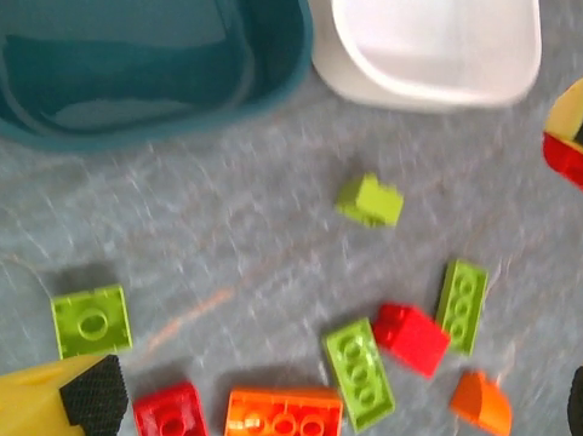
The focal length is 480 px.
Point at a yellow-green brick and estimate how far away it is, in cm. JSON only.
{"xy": [463, 291], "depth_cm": 35.5}
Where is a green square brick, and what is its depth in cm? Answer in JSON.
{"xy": [89, 319], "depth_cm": 23.3}
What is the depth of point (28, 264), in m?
0.239
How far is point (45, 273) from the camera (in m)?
0.242
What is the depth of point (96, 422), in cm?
8.4
